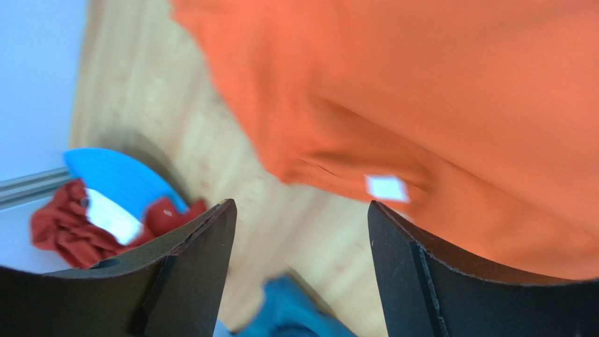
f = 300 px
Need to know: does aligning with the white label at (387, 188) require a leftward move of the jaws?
no

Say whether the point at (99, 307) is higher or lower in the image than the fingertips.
lower

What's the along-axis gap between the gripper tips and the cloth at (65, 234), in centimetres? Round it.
11 centimeters

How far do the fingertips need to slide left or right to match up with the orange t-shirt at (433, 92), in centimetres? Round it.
right: 10 centimeters

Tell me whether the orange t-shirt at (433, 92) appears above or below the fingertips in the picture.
above

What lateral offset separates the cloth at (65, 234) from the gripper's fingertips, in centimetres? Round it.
left: 32 centimeters

